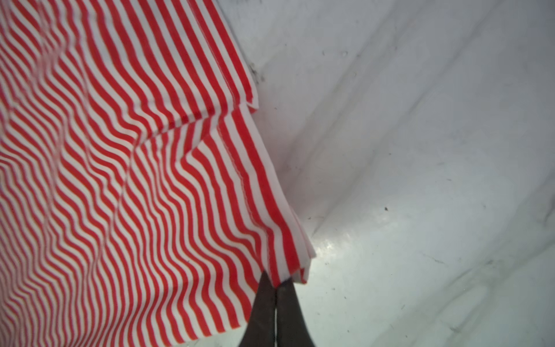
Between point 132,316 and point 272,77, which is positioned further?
point 132,316

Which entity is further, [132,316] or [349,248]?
[132,316]

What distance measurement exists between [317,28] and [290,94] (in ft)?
0.128

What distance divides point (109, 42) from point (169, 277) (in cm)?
16.2

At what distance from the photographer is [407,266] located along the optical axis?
12.6 centimetres

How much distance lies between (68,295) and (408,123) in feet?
1.006

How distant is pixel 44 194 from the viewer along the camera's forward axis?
6.28 inches

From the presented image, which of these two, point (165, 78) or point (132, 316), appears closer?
point (165, 78)

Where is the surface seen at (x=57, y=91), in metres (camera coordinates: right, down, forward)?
(-0.159, -0.052, 0.142)

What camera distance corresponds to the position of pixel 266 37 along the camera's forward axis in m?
0.123

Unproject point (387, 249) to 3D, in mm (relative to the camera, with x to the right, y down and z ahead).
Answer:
(74, 50, 127)

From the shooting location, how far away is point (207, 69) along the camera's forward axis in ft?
0.408

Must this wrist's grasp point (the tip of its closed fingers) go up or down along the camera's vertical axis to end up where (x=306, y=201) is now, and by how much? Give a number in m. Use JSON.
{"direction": "up", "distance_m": 0.029}

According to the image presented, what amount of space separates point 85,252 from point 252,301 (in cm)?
15.0

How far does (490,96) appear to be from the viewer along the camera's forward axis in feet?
0.354

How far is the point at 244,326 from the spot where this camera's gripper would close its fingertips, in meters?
0.087

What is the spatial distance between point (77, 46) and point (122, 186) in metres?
0.094

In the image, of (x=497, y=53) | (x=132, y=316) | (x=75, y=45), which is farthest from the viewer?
(x=132, y=316)

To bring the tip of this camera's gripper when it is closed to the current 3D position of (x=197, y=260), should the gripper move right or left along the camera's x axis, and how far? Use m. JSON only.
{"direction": "left", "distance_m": 0.055}

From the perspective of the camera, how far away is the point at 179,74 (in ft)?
0.415

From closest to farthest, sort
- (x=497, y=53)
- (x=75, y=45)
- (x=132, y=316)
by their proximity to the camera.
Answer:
(x=497, y=53)
(x=75, y=45)
(x=132, y=316)

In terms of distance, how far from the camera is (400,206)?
0.122 m

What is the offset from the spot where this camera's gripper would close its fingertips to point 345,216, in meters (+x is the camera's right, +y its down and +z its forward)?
(0.048, -0.021, 0.034)

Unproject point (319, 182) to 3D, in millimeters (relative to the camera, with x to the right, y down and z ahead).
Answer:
(30, 9, 129)

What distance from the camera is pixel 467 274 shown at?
0.397 feet

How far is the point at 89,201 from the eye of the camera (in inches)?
6.04

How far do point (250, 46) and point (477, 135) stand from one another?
0.143 m
